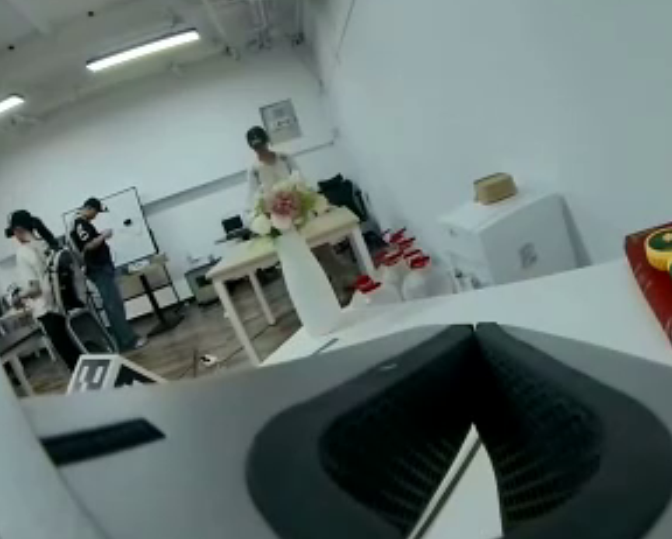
Of the two, pixel x=584, y=68 and pixel x=465, y=78, the farther is pixel x=465, y=78.
In this photo, of pixel x=617, y=206 and pixel x=638, y=19, the one closer to the camera is pixel x=638, y=19.
The camera's distance to pixel x=507, y=320 comes out to 57cm.
The distance from the camera to pixel x=570, y=115 is 65cm.
From the lens, pixel x=418, y=262 is about 189cm away.
Measured in 3D, the distance from pixel x=507, y=320 to pixel x=638, y=19 is 61cm.
The Euclidean distance from pixel x=570, y=115 to pixel x=584, y=68 measures 14cm.
